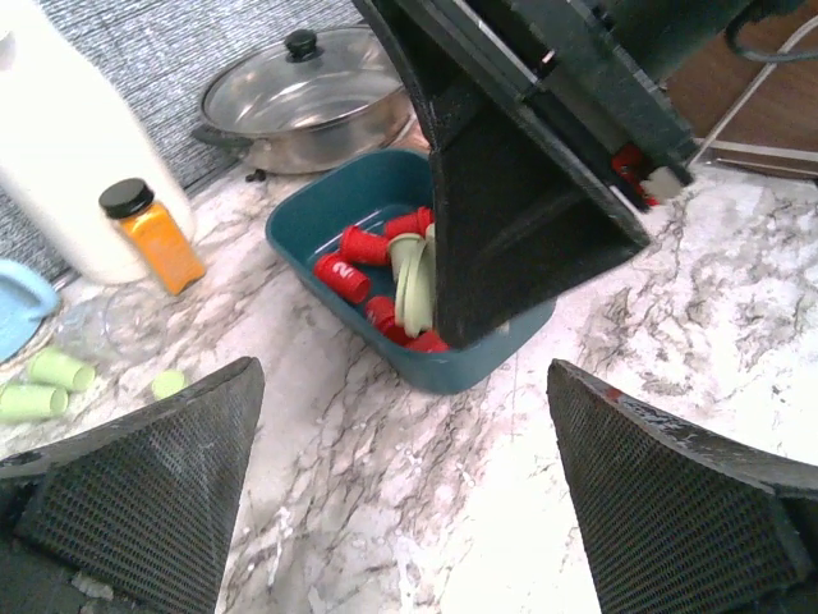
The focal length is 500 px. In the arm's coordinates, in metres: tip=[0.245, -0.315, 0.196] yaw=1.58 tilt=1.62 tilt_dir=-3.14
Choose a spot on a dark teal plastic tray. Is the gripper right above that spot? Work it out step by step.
Dark teal plastic tray: at (381, 186)
Where the gripper would land: (451, 562)
Gap right in the picture ≈ -0.047 m
Gap up in the picture ≈ 0.342 m
Picture right, in the arm's axes = (cos(yaw), sin(yaw)) = (cos(1.58), sin(1.58)) = (-0.009, 1.000)
Picture up, in the arm's axes = (-sin(yaw), cos(yaw)) = (-1.000, -0.009)
Move = gap right * picture right + gap up * picture up = -0.047 * (-0.009, 1.000) + 0.342 * (-1.000, -0.009) = (-0.342, -0.050) m
Target = tip + move = (0.245, -0.315) + (-0.342, -0.050) = (-0.097, -0.365) m
Length of the move = sqrt((-0.342)^2 + (-0.050)^2) = 0.346 m
Lined up (within 0.02 m)? 0.346 >= 0.02, so no
